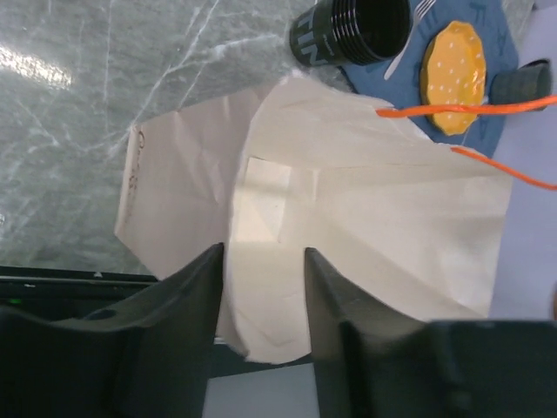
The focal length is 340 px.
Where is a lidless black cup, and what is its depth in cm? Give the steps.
Location: (384, 19)
Endpoints: (290, 33), (409, 33)
Span in pixels = 409 - 290 = 119 px
Physical span ≈ 13.9 cm
Depth = focal length * physical span / span in pixels = 340 * 13.9 / 119 = 39.7 cm
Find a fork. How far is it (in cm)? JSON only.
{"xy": [420, 15], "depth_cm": 55.4}
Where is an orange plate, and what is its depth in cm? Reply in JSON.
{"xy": [453, 69], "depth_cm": 62.7}
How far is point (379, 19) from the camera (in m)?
0.385
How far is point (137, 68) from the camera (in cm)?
33.7
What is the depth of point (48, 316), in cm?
31.8
